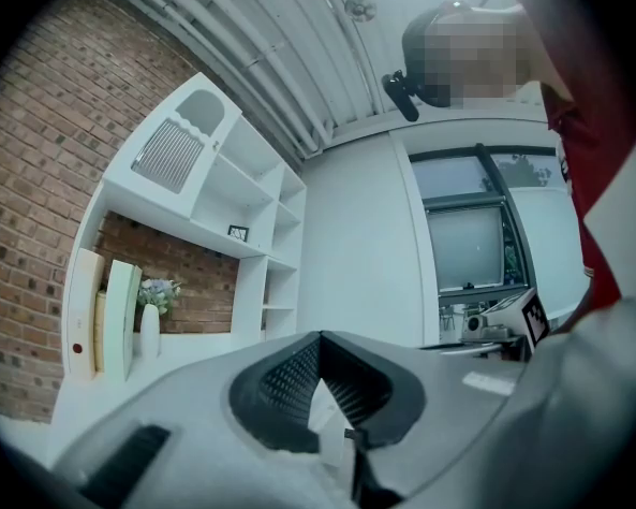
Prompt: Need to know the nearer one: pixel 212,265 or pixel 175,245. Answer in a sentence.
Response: Of pixel 212,265 and pixel 175,245, the one in front from the camera's view is pixel 175,245.

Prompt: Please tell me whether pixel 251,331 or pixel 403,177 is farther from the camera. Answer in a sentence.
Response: Out of pixel 251,331 and pixel 403,177, the one further from the camera is pixel 403,177.

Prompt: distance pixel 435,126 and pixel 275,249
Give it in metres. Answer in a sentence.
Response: The distance of pixel 435,126 from pixel 275,249 is about 1.985m.

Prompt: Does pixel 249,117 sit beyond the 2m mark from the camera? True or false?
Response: False.

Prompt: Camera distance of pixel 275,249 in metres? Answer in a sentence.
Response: Measured from the camera, pixel 275,249 is 1.124m away.

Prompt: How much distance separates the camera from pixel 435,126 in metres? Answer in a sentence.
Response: The camera's distance to pixel 435,126 comes out to 1.187m.

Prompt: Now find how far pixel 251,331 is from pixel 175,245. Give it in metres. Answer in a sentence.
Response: Between pixel 175,245 and pixel 251,331, the distance is 0.556m.

